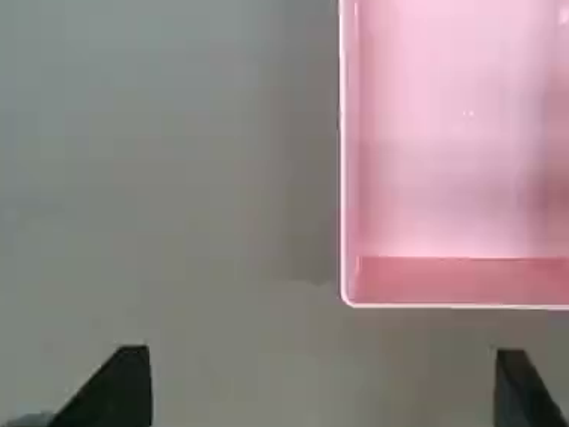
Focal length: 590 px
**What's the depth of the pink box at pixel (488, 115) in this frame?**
around 55 cm

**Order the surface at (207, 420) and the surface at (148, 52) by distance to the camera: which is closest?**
the surface at (148, 52)

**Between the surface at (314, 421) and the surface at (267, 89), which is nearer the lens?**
the surface at (267, 89)

